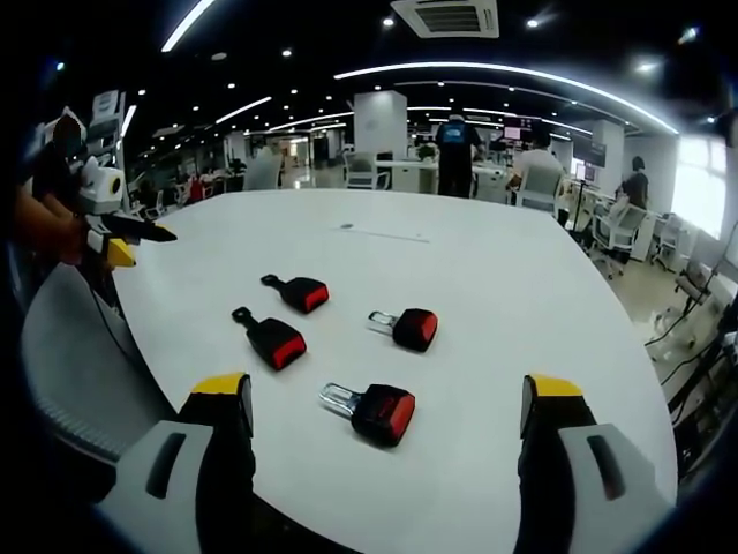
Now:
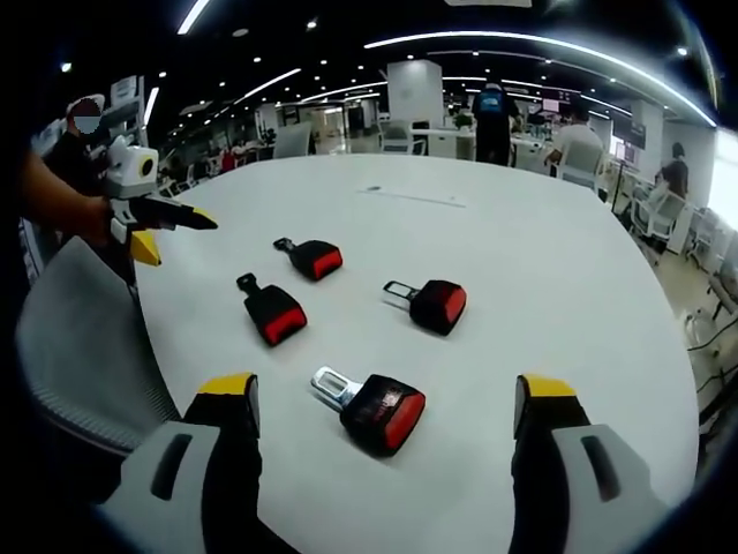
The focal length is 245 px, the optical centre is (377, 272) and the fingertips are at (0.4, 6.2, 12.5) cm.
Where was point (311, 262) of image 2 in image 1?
[303, 297]
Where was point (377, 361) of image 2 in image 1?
[371, 376]
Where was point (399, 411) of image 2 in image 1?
[397, 409]
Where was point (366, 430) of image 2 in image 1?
[374, 426]
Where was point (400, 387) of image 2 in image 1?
[396, 391]
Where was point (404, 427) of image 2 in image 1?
[402, 422]
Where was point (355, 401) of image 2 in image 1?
[361, 405]
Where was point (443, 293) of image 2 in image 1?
[418, 319]
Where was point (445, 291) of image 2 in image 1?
[420, 317]
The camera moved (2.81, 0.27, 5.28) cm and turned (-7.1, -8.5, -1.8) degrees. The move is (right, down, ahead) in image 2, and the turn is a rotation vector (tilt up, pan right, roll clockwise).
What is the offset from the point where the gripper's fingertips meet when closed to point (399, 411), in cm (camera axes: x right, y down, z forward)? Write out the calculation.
Match in image 1: (397, 409)
Lens distortion: too large to triangulate
Depth: about 14.2 cm
Right of the camera: about 1.5 cm
Down from the camera: about 9.2 cm
Offset = (right, down, depth) - fingertips = (1.5, 9.2, 14.2) - (0.4, 6.2, 12.5) = (1.1, 3.0, 1.7) cm
Would the fingertips close on that exact spot? no
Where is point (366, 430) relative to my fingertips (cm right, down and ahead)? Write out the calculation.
Match in image 1: (374, 426)
Lens distortion: noticeable, but triangulation still works here
With the camera's turn undone = (374, 426) rotated by (7.1, 8.5, 1.8) degrees = (405, 388)
Parallax in y = 388 - 430 = -42 px
Pixels from centre = 388 - 272 = 116 px
Depth = (focal length * move down - pixels from centre * move ahead) / parallax = (245 * 0.27 - 116 * 5.28) / (-42) = (66.15 - 612.48) / (-42) = -546.33 / (-42) = 13.0 cm
Right of the camera: about -0.7 cm
Down from the camera: about 9.9 cm
Offset = (right, down, depth) - fingertips = (-0.7, 9.9, 13.0) - (0.4, 6.2, 12.5) = (-1.1, 3.7, 0.5) cm
Would the fingertips close on that exact spot? no
